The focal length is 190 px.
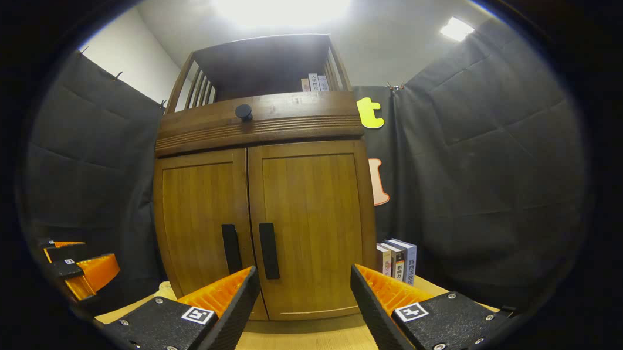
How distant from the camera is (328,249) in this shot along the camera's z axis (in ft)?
1.138

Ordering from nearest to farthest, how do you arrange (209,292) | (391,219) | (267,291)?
(209,292), (267,291), (391,219)

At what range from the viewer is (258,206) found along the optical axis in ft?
1.152

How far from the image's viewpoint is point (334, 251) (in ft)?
1.138

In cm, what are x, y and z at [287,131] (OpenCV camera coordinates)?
(-4.7, -10.0, 36.5)

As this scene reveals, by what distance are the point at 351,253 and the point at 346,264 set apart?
0.030m

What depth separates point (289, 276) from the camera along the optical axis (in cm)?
33.3

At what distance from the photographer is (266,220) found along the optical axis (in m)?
0.348

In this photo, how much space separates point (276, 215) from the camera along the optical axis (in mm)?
350

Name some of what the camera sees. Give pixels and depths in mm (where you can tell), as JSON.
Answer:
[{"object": "wall", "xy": [484, 174]}, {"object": "shoe cabinet", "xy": [261, 216], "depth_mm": 349}]

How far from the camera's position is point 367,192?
0.367 m

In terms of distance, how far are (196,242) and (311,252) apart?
0.251 meters

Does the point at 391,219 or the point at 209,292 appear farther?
the point at 391,219

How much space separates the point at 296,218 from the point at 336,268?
0.147 metres

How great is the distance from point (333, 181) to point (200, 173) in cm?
27.8

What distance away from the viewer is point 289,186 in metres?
0.360

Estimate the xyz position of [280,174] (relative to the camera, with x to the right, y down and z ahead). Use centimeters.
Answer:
(-6.1, -0.2, 36.1)

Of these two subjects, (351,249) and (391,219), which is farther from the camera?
(391,219)
